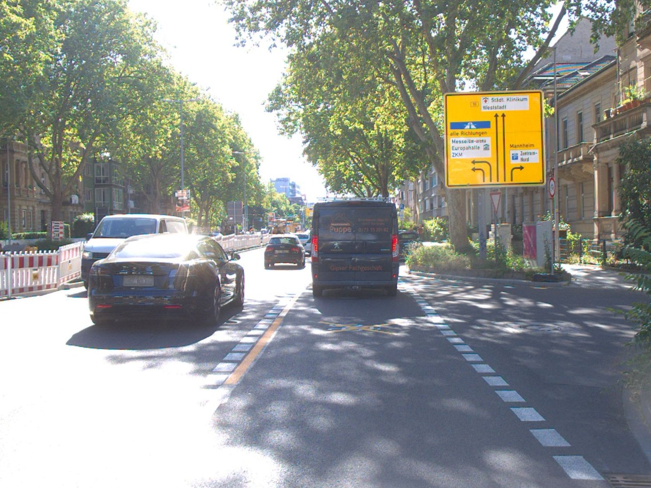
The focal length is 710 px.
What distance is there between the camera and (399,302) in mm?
15244

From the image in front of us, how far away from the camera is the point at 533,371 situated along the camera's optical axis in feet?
26.6

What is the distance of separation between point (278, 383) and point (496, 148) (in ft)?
60.0

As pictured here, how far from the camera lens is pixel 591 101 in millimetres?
37784

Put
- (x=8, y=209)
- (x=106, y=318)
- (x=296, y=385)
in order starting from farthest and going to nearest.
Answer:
(x=8, y=209), (x=106, y=318), (x=296, y=385)

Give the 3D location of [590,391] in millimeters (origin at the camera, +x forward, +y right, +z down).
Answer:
(7087, 2669, 1417)

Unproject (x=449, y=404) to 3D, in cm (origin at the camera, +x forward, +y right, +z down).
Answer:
(658, 115, 142)

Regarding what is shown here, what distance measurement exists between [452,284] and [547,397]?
13623mm

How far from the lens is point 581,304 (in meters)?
14.5

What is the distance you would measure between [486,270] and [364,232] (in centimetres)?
808

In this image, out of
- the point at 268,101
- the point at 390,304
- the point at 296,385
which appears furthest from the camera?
the point at 268,101

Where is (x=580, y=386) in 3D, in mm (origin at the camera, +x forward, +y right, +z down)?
(7156, 2596, 1386)

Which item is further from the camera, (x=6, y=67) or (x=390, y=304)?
(x=6, y=67)

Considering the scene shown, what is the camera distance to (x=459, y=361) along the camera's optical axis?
8.56 m

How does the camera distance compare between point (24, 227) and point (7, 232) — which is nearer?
point (7, 232)

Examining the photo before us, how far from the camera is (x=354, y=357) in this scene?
889 cm

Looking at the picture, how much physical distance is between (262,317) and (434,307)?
12.0 ft

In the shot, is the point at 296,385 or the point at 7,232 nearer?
the point at 296,385

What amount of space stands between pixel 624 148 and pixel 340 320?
14.8 meters

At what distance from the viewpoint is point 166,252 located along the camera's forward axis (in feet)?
35.7

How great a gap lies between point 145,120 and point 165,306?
52.6m

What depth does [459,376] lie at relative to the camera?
305 inches

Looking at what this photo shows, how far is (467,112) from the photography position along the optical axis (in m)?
24.1
